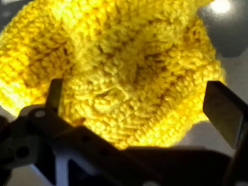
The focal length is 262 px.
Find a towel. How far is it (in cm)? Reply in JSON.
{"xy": [122, 40], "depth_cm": 16.2}
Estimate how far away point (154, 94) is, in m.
0.18
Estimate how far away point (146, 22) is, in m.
0.16
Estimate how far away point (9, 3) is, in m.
0.20
